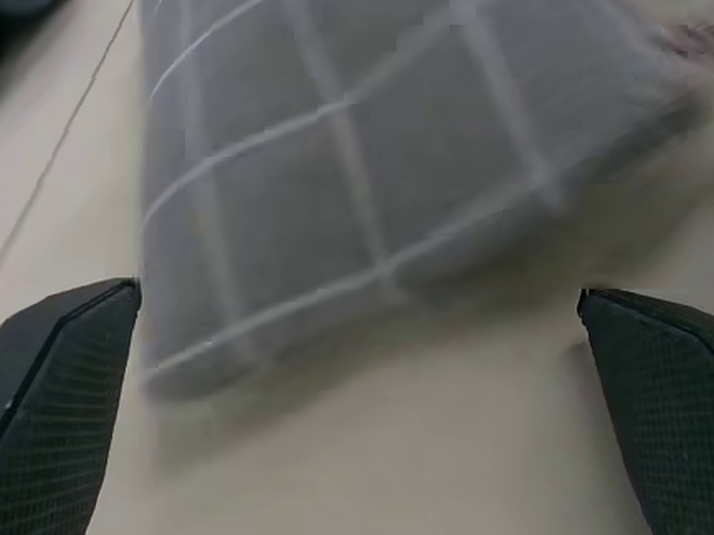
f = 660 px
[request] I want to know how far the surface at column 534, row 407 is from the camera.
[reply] 10.8 centimetres
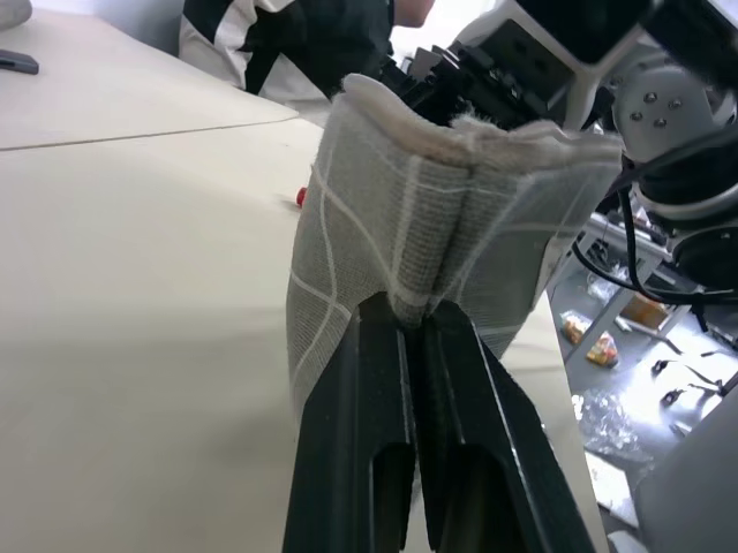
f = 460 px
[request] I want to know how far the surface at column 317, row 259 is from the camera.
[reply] 12.4 centimetres
